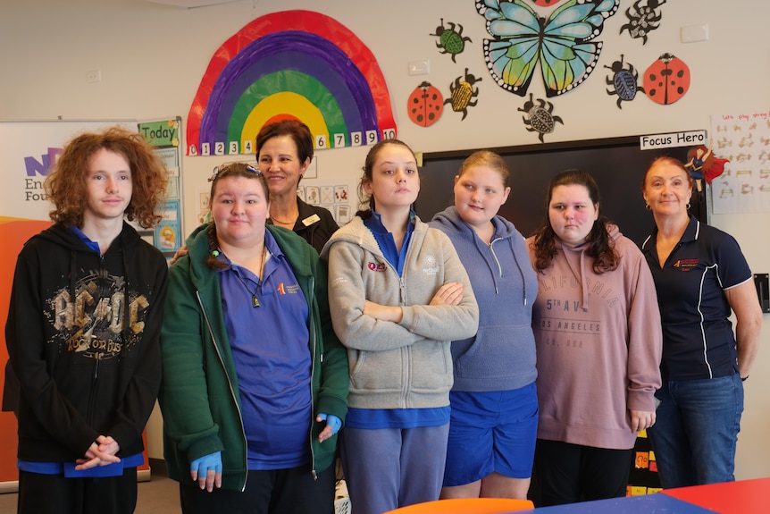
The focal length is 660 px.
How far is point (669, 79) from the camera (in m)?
3.19
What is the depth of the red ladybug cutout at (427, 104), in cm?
366.6
